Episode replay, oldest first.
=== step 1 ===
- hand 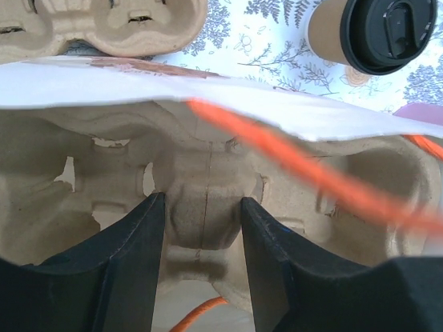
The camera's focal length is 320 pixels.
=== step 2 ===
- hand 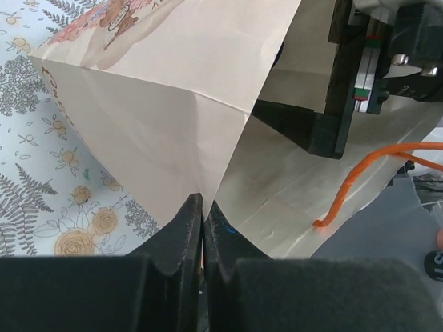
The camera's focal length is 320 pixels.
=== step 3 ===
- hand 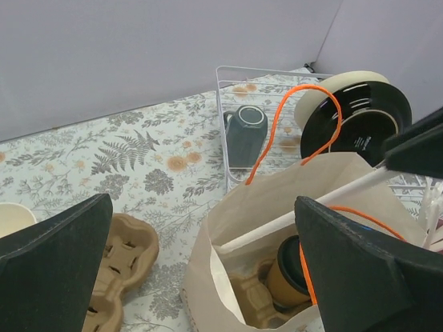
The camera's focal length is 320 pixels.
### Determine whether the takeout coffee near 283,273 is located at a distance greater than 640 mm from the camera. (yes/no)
no

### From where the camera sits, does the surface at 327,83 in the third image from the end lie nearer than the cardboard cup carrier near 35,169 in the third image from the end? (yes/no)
no

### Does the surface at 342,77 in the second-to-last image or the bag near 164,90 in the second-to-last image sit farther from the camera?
surface at 342,77 in the second-to-last image

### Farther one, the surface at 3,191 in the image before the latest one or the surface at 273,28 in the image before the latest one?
surface at 3,191 in the image before the latest one

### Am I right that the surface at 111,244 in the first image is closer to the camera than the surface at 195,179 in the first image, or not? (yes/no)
yes

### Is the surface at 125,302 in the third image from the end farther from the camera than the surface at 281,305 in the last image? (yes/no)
no

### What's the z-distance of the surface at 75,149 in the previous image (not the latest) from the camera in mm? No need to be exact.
340

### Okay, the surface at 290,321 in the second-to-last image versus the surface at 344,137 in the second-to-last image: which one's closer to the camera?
surface at 290,321 in the second-to-last image

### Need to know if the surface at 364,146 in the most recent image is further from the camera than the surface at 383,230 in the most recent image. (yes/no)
yes

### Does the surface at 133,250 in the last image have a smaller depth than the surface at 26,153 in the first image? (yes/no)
no

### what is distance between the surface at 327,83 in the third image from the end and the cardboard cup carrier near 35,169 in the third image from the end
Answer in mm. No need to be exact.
340

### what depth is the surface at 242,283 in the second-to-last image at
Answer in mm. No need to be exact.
32

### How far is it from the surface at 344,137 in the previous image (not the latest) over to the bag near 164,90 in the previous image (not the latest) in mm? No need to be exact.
94

